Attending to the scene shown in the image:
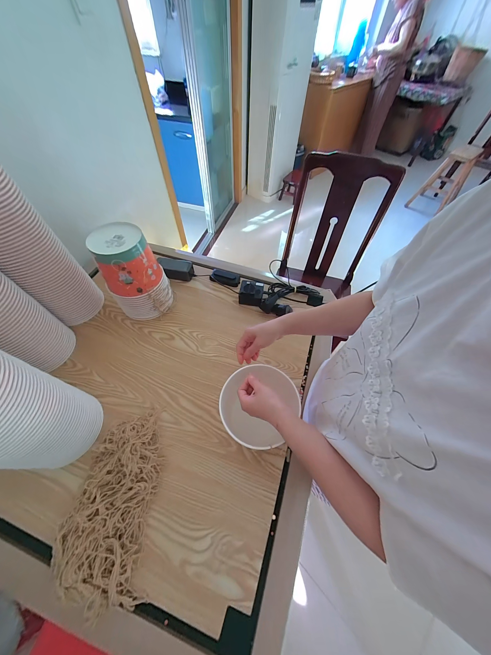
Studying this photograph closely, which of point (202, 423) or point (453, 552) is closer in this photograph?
point (453, 552)

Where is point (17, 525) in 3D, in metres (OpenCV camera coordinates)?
(-0.447, 0.388, 0.427)

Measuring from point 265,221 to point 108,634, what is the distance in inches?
102.65

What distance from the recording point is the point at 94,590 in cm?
35.6

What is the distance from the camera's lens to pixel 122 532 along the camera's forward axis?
40.6cm

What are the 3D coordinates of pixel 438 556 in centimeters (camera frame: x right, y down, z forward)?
(16.2, 19.2, 18.2)

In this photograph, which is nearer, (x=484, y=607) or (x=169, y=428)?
(x=484, y=607)

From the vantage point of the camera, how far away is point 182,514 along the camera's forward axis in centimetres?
44.1

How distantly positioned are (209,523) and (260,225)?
2381 millimetres

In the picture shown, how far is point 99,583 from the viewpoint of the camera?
1.188ft

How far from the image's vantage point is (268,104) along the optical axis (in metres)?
1.886

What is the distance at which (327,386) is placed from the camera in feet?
1.351

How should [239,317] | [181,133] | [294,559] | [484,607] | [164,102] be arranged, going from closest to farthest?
1. [484,607]
2. [294,559]
3. [239,317]
4. [181,133]
5. [164,102]

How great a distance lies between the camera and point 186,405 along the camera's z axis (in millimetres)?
559

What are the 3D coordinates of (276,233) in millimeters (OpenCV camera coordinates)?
(334, -1033, 2379)

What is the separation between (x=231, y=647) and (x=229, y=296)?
0.753 meters

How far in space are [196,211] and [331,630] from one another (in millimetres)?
3102

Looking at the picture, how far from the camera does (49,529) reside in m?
0.417

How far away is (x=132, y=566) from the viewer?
1.295 feet

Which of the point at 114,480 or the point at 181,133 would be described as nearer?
the point at 114,480

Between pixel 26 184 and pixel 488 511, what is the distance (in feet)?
7.540

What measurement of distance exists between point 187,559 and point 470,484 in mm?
485

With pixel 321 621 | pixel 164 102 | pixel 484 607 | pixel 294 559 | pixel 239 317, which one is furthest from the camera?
pixel 164 102
